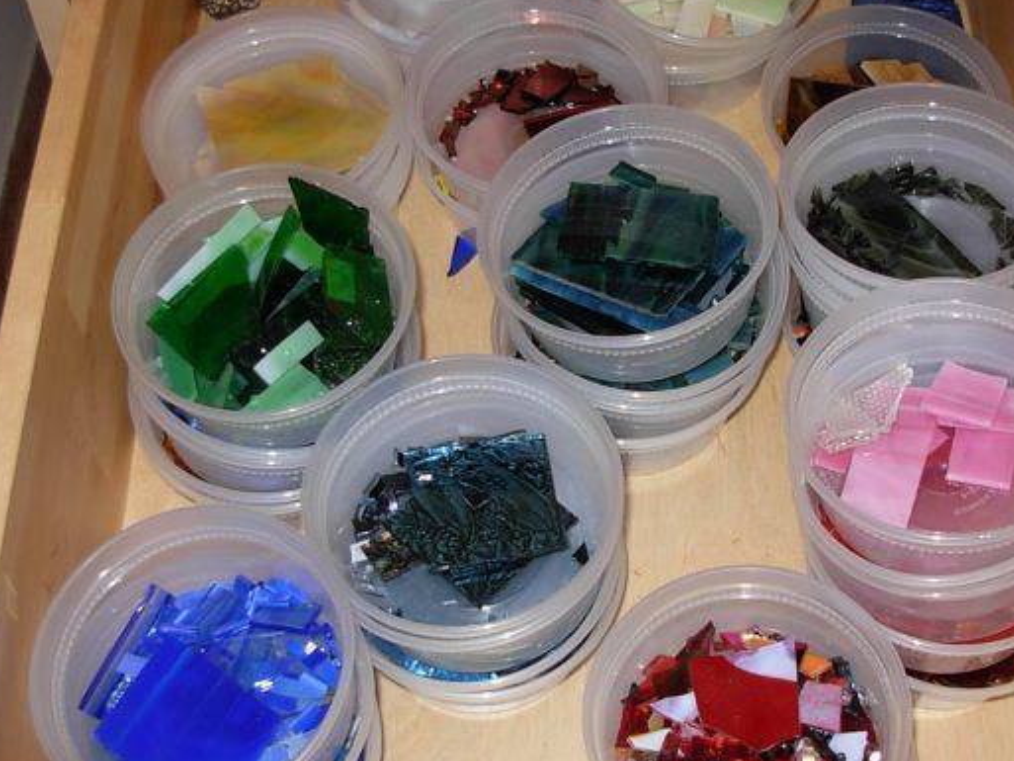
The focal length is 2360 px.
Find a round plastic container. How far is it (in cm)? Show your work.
Pixel: (750, 609)
Edges: (591, 673), (908, 692)
Size in the image = √((908 - 591)² + (692 - 673)²) = 318 px
Physical size ≈ 11.2 cm
Distance = focal length × physical size / size in the image = 2360 × 11.2 / 318 = 83.1 cm
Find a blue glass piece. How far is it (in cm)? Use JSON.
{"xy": [188, 728], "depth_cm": 80.7}
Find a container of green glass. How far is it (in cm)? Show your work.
Pixel: (265, 303)
Edges: (123, 354), (412, 252)
Size in the image = √((412 - 123)² + (354 - 252)²) = 306 px
Physical size ≈ 11.4 cm
Distance = focal length × physical size / size in the image = 2360 × 11.4 / 306 = 87.9 cm
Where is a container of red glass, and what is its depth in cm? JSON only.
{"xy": [754, 726], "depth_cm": 81.1}
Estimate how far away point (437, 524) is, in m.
0.841
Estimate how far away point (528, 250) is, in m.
0.894
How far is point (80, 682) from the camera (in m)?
0.823
